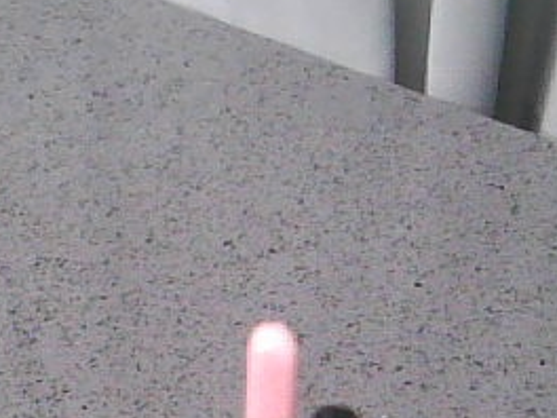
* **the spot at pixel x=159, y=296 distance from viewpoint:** 416 mm
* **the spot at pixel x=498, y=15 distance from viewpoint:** 482 mm
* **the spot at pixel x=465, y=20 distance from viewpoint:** 482 mm
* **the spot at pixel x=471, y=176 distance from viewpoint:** 469 mm
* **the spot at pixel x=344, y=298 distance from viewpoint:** 418 mm
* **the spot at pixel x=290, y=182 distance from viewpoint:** 465 mm
